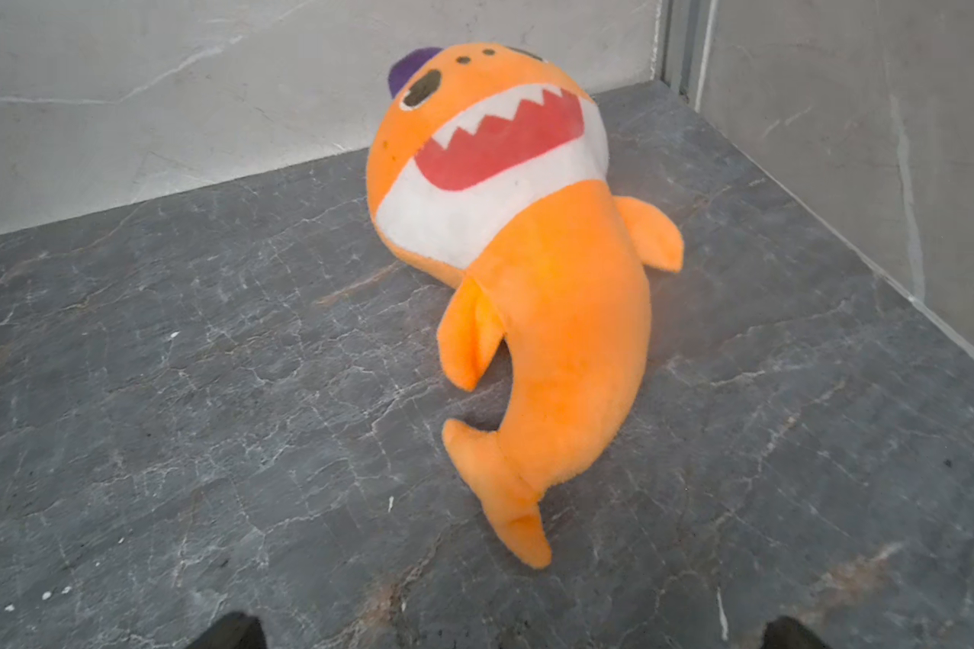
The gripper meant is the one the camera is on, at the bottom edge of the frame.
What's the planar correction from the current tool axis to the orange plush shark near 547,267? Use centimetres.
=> right: 1.7 centimetres; up: 2.1 centimetres
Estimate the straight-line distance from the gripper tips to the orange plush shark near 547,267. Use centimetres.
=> 13.5 centimetres
